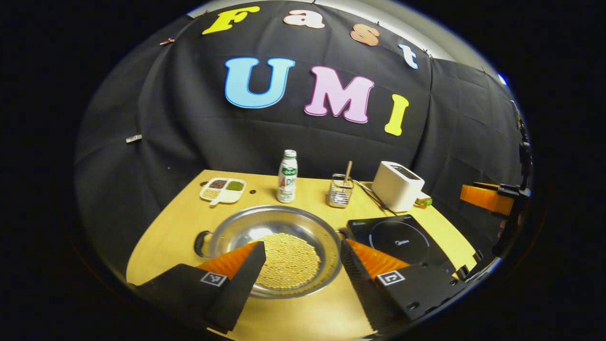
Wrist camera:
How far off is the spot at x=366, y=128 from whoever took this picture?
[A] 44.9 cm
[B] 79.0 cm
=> B
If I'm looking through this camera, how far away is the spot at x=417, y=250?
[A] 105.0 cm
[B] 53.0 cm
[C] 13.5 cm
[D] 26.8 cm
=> D
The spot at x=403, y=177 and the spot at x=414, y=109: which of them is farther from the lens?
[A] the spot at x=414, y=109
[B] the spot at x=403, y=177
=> A
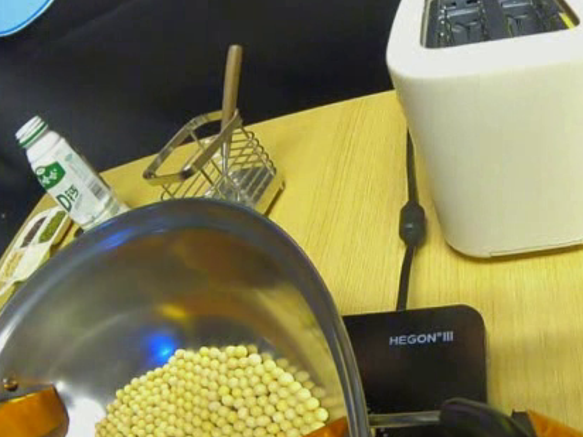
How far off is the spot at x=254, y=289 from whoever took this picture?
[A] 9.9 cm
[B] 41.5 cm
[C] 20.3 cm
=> C
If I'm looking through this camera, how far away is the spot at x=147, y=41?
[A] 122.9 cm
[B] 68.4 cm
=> B
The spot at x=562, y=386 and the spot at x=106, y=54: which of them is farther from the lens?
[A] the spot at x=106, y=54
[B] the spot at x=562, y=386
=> A
